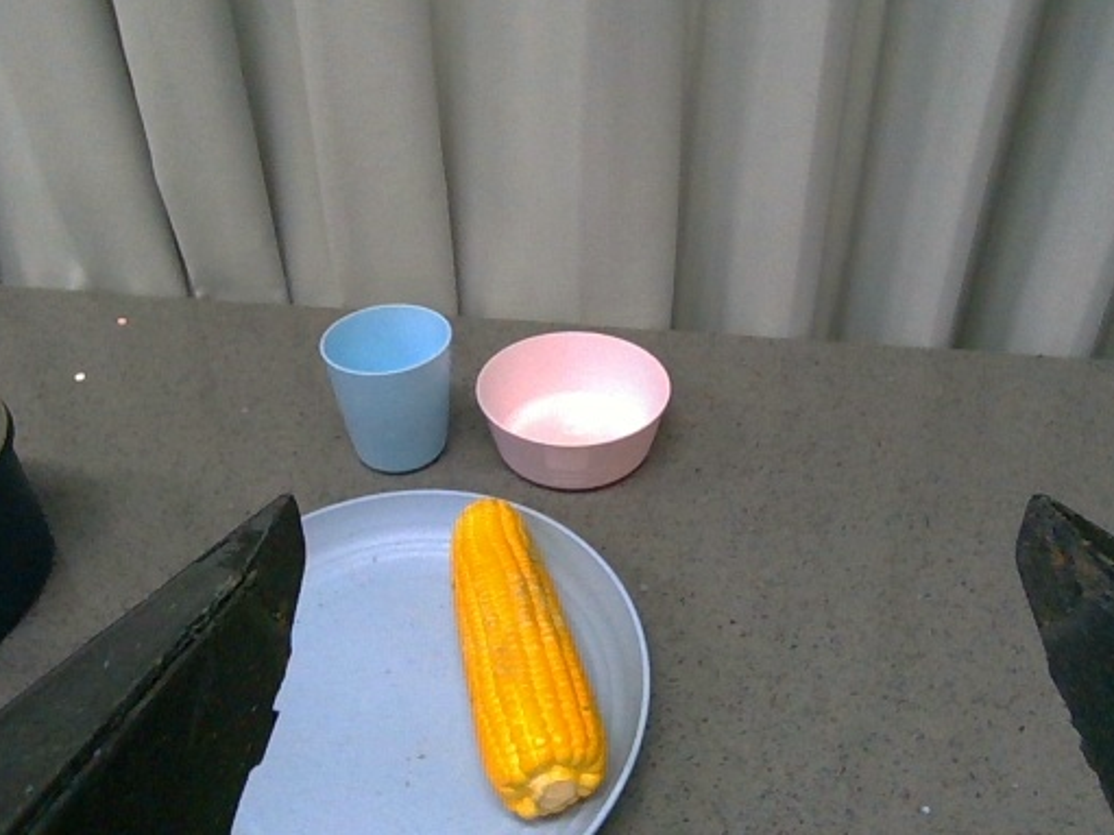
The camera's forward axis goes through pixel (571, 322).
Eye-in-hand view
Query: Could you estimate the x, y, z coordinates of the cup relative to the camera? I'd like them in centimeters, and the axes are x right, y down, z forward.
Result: (-11.9, 2.0, 55.1)
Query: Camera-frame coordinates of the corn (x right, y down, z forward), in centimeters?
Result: (-1.3, 15.7, 33.4)
